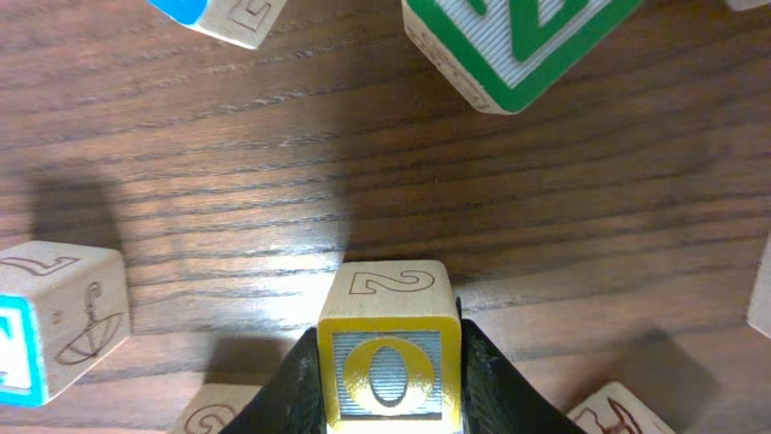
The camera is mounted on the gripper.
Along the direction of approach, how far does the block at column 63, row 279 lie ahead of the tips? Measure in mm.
about 9 mm
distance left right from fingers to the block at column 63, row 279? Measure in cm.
left 7.9 cm
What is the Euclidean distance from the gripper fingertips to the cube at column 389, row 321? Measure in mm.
about 20 mm
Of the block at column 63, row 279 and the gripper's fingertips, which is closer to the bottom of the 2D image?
the gripper's fingertips
